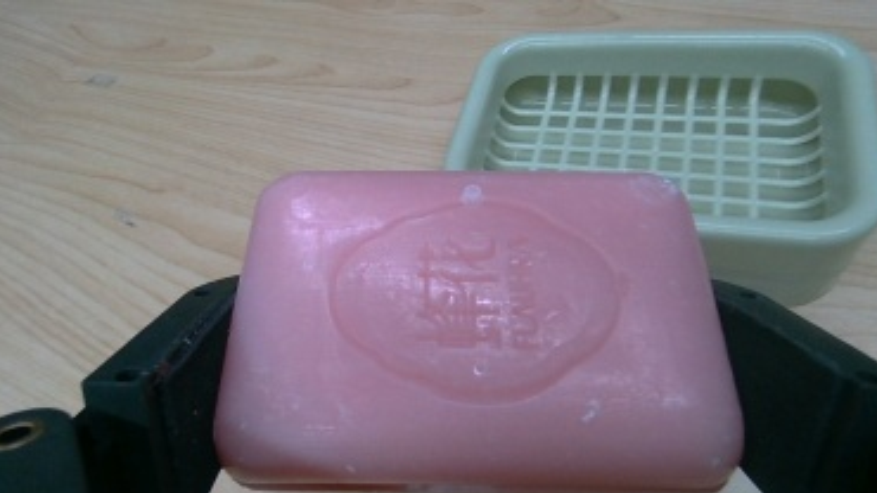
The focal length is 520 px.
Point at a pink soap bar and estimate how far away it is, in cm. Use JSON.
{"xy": [477, 340], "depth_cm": 7.2}
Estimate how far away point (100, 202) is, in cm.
24.8
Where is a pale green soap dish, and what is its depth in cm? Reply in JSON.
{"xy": [735, 112], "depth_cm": 17.5}
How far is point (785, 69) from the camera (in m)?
0.17
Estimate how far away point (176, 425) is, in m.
0.07
